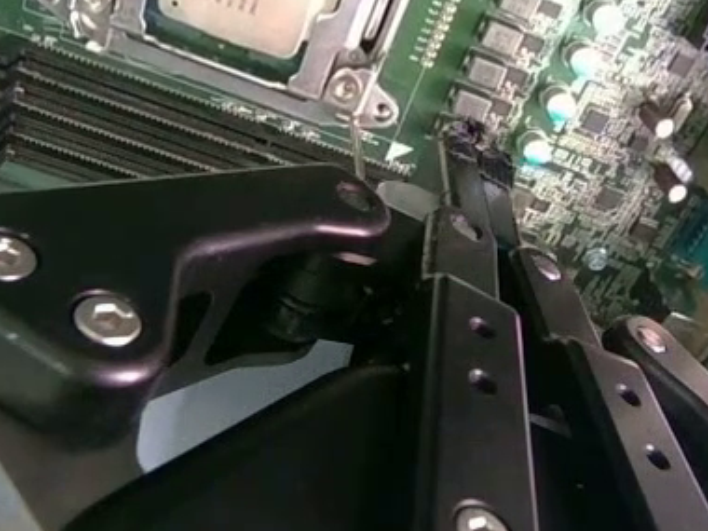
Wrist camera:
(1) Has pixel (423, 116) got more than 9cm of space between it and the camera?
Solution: yes
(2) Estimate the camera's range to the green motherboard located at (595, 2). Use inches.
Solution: Depth: 7.3in.
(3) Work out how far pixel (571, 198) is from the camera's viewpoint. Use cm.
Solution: Its depth is about 22.3cm.
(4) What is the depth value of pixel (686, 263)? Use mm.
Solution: Somewhere near 228mm.
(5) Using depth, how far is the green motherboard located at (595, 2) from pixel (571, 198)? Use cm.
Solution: Estimated: 6.1cm.
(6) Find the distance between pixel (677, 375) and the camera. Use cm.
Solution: I'd estimate 10.9cm.
